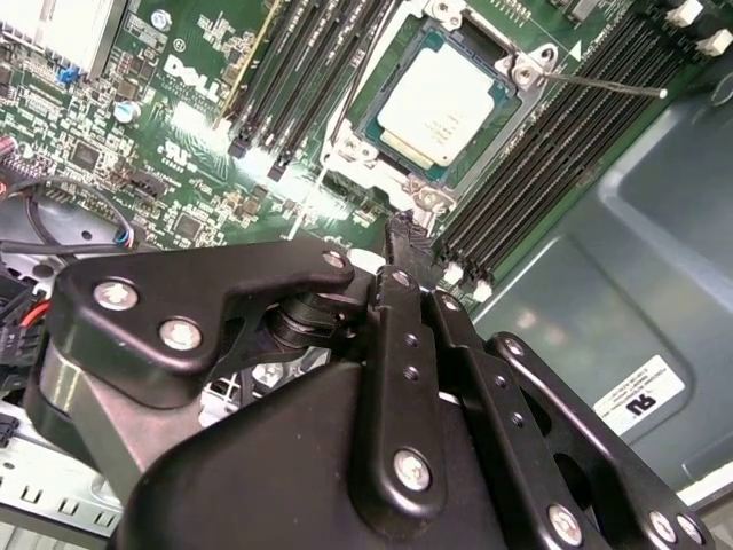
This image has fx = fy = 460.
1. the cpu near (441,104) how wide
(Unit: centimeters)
roughly 4.3 cm
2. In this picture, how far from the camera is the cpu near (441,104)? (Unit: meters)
0.204 m or so.
